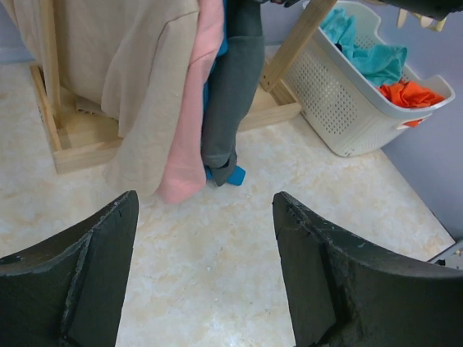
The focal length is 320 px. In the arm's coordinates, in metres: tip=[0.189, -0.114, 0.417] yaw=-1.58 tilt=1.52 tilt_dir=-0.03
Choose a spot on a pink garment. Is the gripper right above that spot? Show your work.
Pink garment: at (185, 175)
Going straight down, the gripper lands at: (135, 333)
Gap right in the picture ≈ 0.025 m
Gap up in the picture ≈ 0.149 m
Picture right, in the arm's axes = (cos(yaw), sin(yaw)) = (cos(-1.58), sin(-1.58)) = (-0.009, -1.000)
Picture up, in the arm's axes = (-sin(yaw), cos(yaw)) = (1.000, -0.009)
Move = gap right × picture right + gap up × picture up = 0.025 × (-0.009, -1.000) + 0.149 × (1.000, -0.009) = (0.149, -0.026) m
Target = tip + move = (0.189, -0.114) + (0.149, -0.026) = (0.338, -0.140) m
Distance to move = √(0.149² + (-0.026)²) = 0.151 m
Lined up (within 0.02 m)? 0.151 ≥ 0.02, so no
